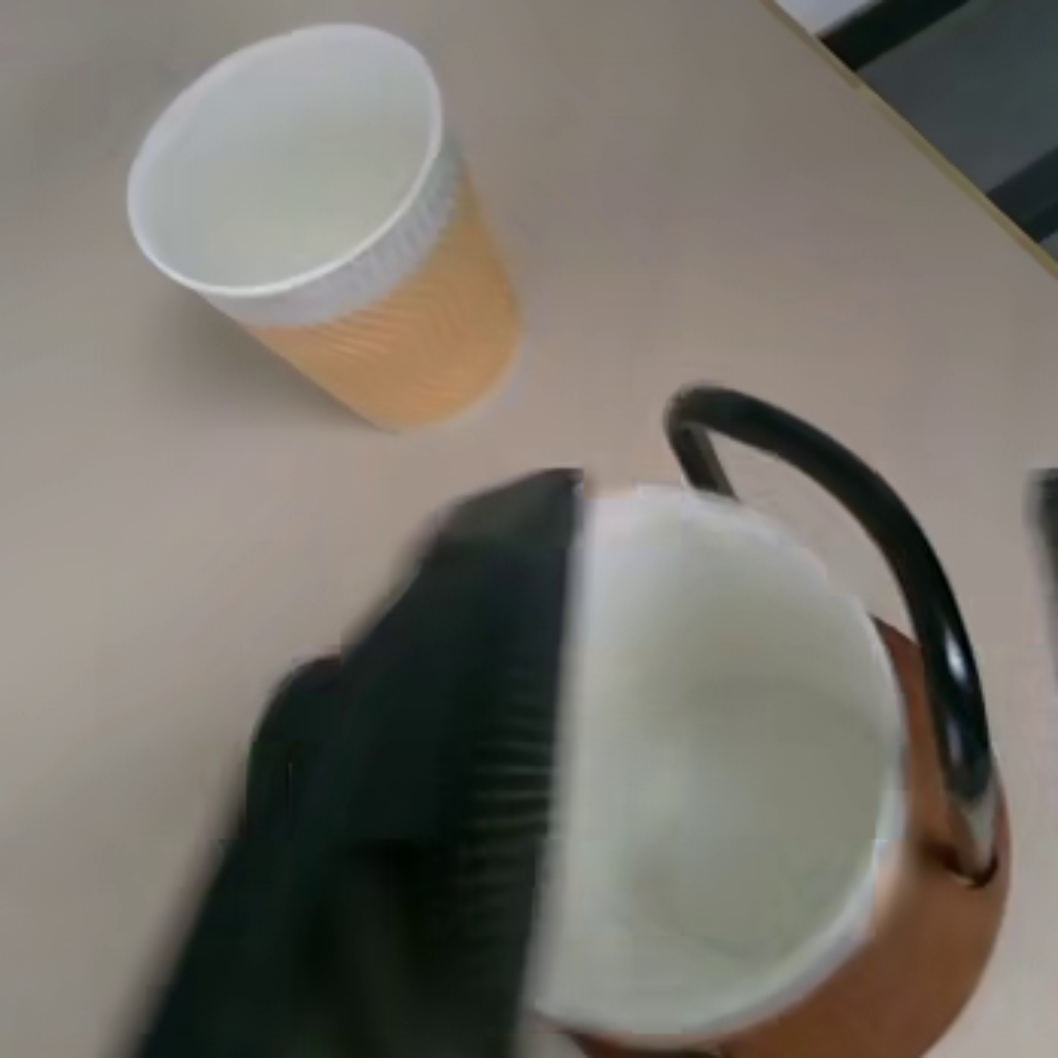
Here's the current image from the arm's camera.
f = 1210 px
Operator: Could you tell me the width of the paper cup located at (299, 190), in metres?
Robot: 0.06 metres
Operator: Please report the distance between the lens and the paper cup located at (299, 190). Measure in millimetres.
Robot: Approximately 293 millimetres.
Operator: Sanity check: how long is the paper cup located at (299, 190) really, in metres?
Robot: 0.10 metres, roughly.
